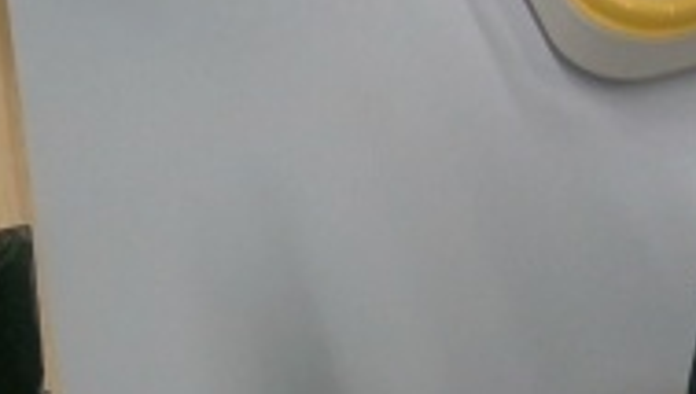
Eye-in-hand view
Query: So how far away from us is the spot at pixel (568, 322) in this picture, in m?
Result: 0.21 m
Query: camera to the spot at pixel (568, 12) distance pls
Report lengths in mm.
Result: 229 mm
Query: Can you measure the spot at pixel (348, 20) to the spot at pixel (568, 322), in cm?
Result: 12 cm
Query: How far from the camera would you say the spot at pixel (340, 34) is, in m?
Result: 0.26 m
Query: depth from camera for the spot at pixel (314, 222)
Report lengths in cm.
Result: 23 cm
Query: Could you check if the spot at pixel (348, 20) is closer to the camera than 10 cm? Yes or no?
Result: no
